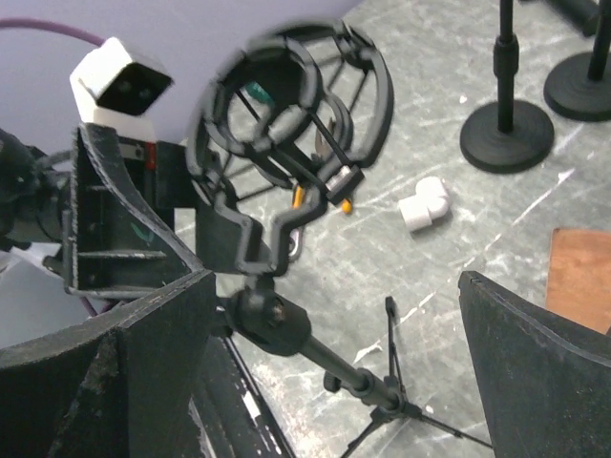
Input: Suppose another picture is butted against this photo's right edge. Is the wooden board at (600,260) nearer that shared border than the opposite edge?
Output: Yes
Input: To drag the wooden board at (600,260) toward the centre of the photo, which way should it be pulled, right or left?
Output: Left
